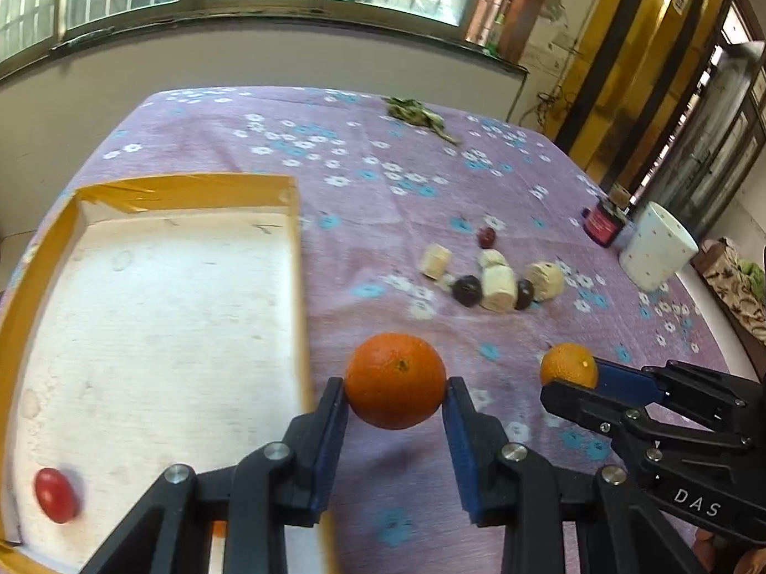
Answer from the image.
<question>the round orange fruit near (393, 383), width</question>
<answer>34 mm</answer>
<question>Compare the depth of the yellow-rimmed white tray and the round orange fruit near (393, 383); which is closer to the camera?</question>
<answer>The round orange fruit is in front.</answer>
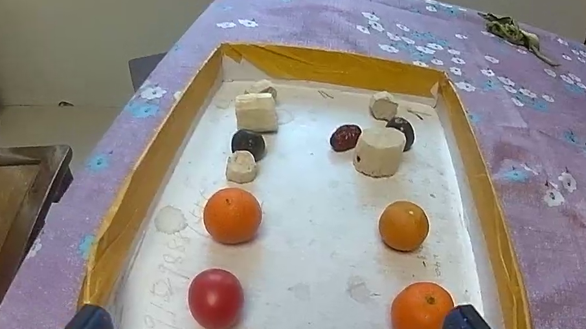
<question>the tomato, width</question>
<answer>28 mm</answer>
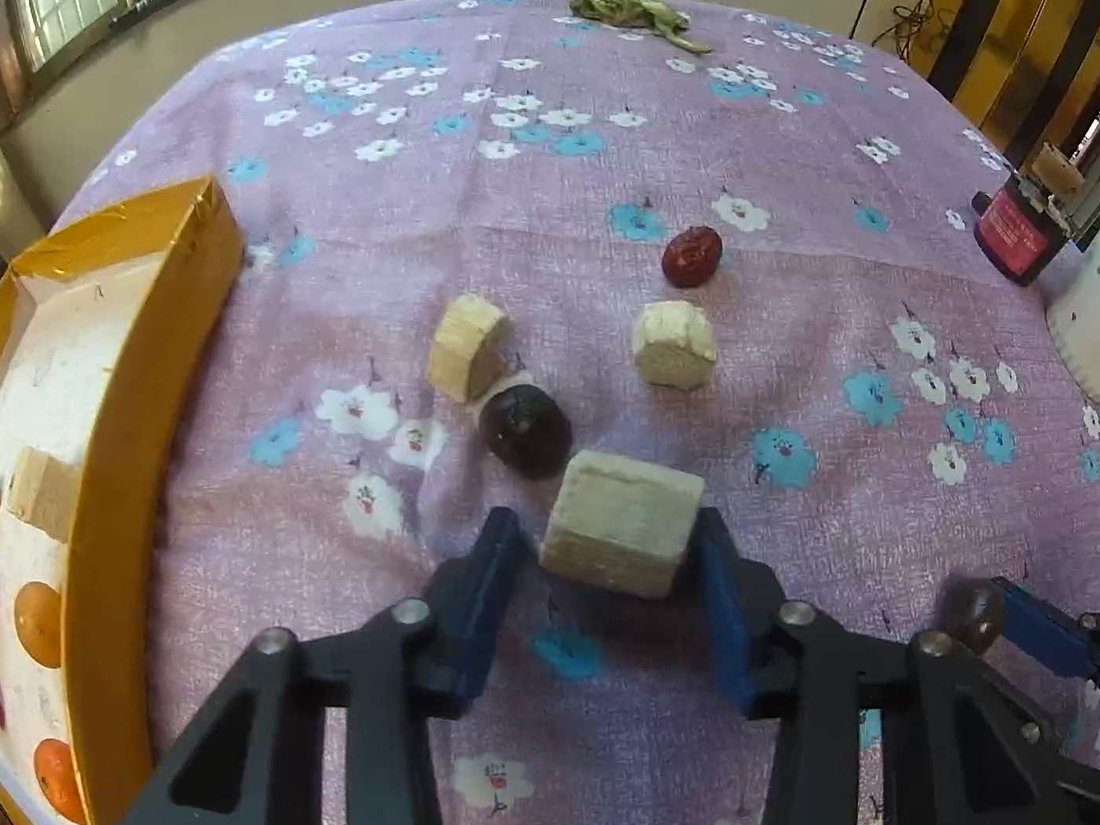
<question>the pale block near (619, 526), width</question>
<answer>30 mm</answer>
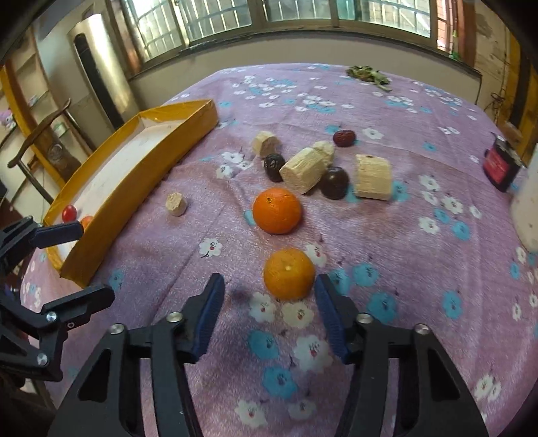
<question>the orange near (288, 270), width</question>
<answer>31 mm</answer>
